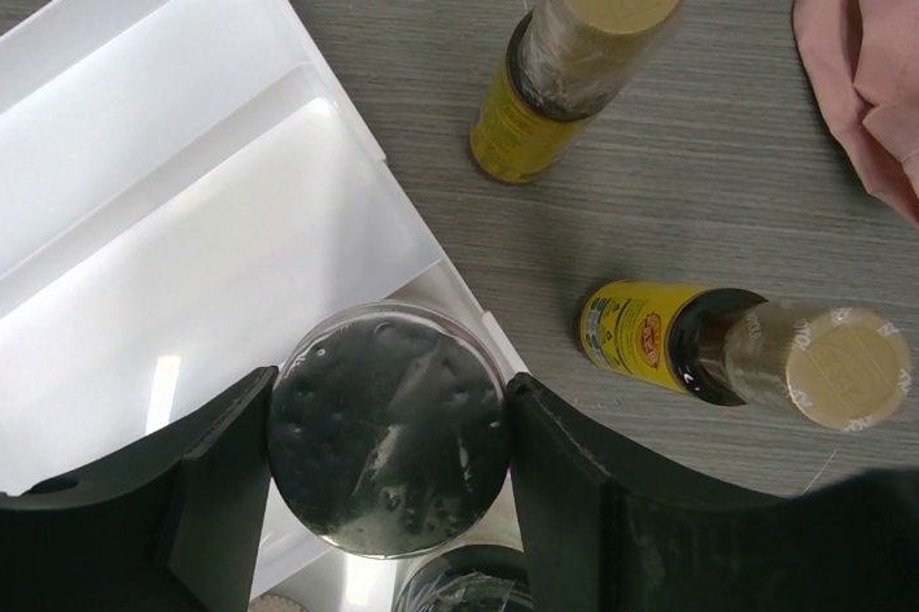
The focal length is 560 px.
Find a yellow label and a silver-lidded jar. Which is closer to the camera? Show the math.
Yellow label: pixel (630, 313), depth ≈ 20.7 cm
Silver-lidded jar: pixel (389, 433), depth ≈ 12.3 cm
Depths: 12.3 < 20.7
Answer: silver-lidded jar
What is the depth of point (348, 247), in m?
0.273
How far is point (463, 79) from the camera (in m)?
0.270
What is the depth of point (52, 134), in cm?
27.6
